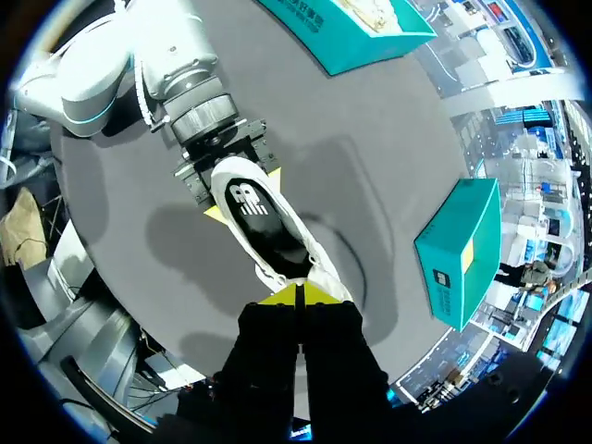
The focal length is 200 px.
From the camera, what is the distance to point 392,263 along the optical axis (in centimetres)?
40.4

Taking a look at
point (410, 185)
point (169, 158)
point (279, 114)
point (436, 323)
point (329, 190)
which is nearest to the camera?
point (169, 158)

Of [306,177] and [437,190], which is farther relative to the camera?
[437,190]

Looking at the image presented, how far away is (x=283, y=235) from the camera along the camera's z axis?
0.31m

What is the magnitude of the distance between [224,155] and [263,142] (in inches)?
2.11

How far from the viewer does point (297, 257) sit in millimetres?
330

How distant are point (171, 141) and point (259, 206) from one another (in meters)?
0.19

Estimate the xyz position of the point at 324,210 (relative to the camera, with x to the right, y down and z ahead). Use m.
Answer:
(0.042, -0.005, 0.342)

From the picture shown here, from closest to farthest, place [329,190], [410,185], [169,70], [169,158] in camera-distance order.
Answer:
[169,70], [169,158], [329,190], [410,185]

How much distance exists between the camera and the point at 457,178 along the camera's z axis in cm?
45.5

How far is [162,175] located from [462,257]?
57.1 cm

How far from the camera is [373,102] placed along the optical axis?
348 mm

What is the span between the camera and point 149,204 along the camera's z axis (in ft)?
0.84

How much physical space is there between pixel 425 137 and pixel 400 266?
0.33 metres

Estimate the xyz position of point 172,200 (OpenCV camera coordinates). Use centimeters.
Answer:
(-20.6, -2.1, 26.7)

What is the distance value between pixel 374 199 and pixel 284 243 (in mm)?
195

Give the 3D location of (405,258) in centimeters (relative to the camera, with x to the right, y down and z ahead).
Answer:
(25.3, 11.0, 41.5)

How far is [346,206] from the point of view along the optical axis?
354 millimetres

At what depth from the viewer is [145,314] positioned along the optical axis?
262 mm

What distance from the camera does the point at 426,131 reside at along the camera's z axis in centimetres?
39.9

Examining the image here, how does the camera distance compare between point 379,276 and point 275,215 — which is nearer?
point 275,215

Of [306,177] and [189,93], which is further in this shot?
[306,177]

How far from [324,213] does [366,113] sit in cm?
22.3
